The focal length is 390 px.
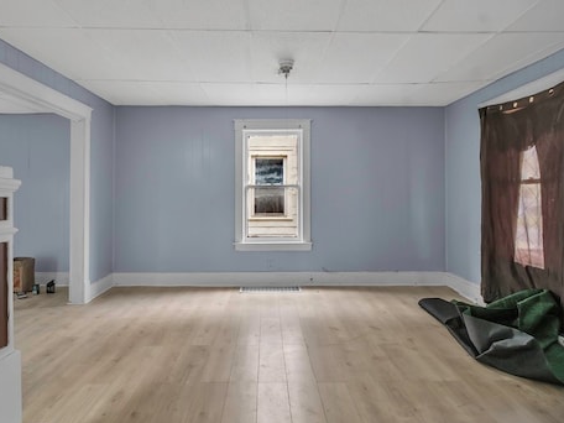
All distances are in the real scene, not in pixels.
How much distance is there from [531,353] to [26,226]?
6094mm

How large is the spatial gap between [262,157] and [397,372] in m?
4.24

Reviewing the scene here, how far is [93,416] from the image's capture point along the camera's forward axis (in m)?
2.21

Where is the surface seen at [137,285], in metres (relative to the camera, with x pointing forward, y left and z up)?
(5.35, 1.98, -1.01)

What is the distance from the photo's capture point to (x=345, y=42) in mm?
3084

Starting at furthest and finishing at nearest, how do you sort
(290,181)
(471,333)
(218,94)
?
(290,181) > (218,94) > (471,333)

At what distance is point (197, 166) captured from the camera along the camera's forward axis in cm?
538

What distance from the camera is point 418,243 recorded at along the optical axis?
216 inches

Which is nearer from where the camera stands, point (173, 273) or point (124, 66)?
point (124, 66)

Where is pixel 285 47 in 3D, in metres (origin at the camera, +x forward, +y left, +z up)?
(3.15, -0.02, 1.32)

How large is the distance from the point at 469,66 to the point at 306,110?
87.7 inches

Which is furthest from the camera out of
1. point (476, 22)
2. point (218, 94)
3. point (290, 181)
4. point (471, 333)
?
point (290, 181)

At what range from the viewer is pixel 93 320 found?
3.91 m

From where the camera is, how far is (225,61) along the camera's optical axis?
346cm

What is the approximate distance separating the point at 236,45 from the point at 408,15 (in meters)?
1.29

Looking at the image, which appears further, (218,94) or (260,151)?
(260,151)

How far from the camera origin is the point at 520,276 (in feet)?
12.6

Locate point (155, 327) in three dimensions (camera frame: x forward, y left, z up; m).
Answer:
(3.73, 1.21, -1.10)

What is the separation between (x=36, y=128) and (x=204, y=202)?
2.66 meters

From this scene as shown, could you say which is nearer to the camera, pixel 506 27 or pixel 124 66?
pixel 506 27

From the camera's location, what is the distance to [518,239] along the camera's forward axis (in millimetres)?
3854

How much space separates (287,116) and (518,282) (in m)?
3.33

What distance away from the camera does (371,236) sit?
5.49m
